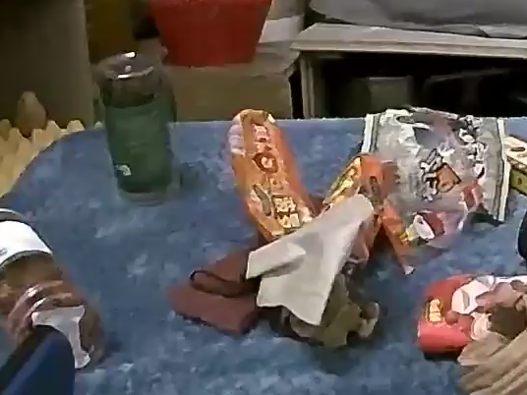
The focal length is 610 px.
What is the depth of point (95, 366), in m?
0.315
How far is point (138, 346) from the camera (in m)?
0.336
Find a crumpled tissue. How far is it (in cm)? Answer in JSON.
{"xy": [308, 268], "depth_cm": 31.8}
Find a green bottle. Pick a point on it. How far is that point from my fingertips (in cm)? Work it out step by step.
Where the fingertips would meet: pixel (317, 320), depth ≈ 13.1 cm
Green bottle: pixel (137, 141), depth ≈ 50.2 cm
Forward = object depth - fingertip depth = 50.2 - 13.1 = 37.1 cm
Right of the fingertips ≈ -15.4 cm
Down from the fingertips ≈ -5.2 cm
Straight-line distance = √(forward² + right² + down²) = √(37.1² + (-15.4)² + (-5.2)²) = 40.5 cm
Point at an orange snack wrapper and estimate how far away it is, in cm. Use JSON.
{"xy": [264, 175], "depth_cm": 46.4}
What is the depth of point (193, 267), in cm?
42.7
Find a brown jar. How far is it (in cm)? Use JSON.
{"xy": [33, 287], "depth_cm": 31.5}
